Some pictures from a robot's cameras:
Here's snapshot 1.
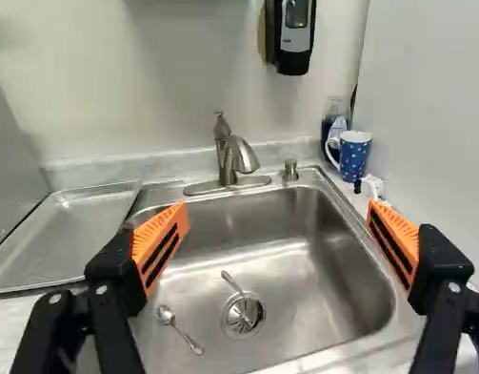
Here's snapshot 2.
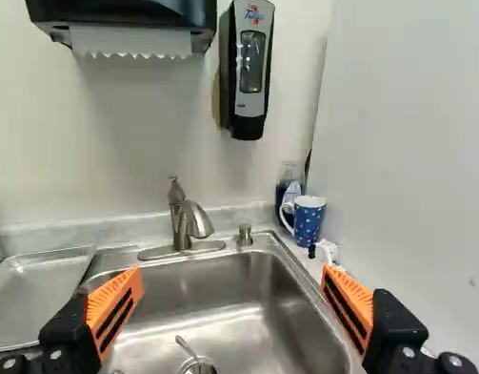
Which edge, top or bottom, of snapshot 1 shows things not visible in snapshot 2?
Bottom

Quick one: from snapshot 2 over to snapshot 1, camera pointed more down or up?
Down

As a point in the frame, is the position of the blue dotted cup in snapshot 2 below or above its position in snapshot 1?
Below

